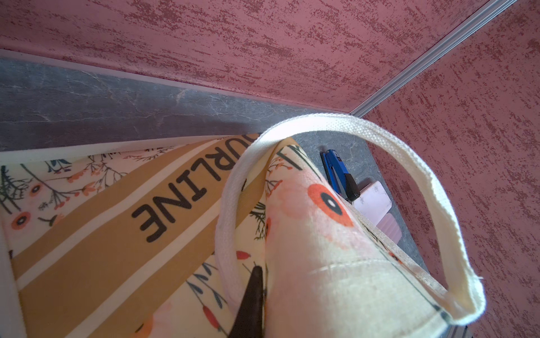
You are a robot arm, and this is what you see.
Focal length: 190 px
### Measure pixel column 174, row 62 to pixel column 130, row 98, straight line.
(A) 21.0 centimetres
(B) 11.1 centimetres
(C) 39.8 centimetres
(D) 75.5 centimetres
B

### Given pixel column 130, row 98 and pixel column 484, row 122, return the one farther from the camera.
(A) pixel column 130, row 98
(B) pixel column 484, row 122
B

### Can you tell if pixel column 312, row 80 is closer to the camera than pixel column 246, row 297?
(A) Yes
(B) No
B

### Camera distance of pixel column 174, row 62?
(A) 37.9 centimetres
(B) 65.8 centimetres
A

### I'm trying to figure out if pixel column 332, row 25 or pixel column 310, row 79 is closer to the camera. Which?
(A) pixel column 332, row 25
(B) pixel column 310, row 79
A

### Not the pixel distance, the real one: how far is pixel column 312, row 80 from pixel column 310, row 79?
1.1 centimetres

